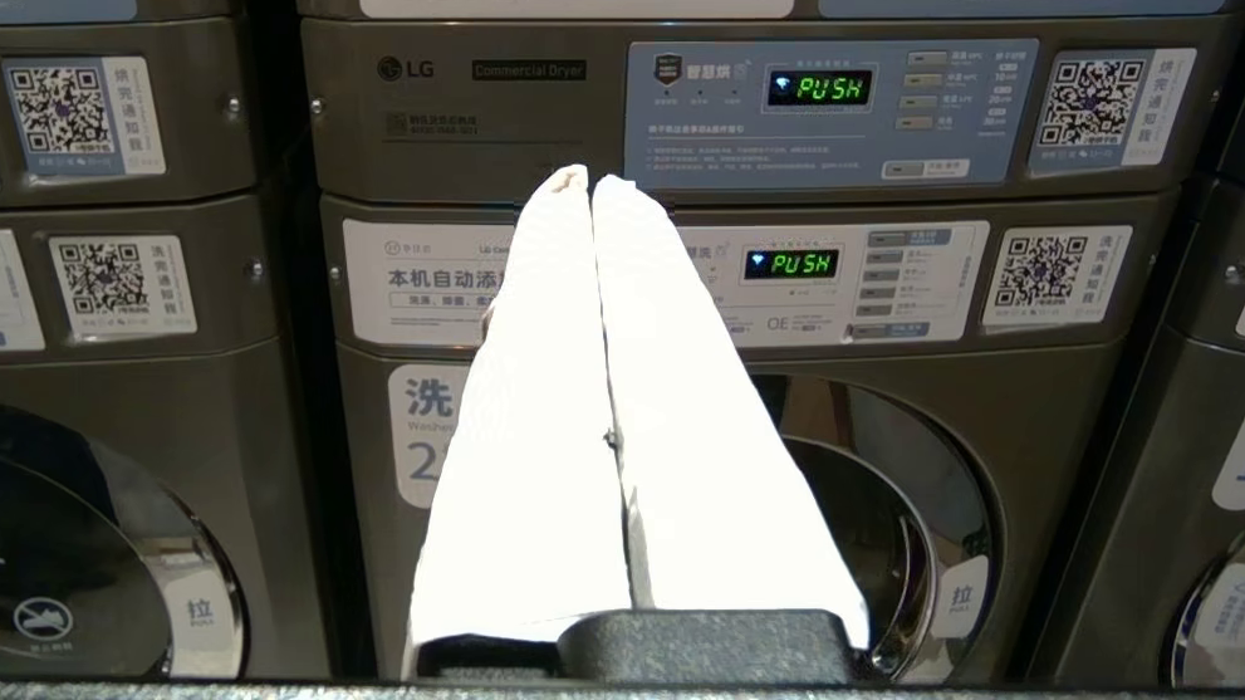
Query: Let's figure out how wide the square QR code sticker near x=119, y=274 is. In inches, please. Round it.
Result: Approximately 4 inches
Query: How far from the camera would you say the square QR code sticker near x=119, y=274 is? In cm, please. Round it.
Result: Approximately 63 centimeters
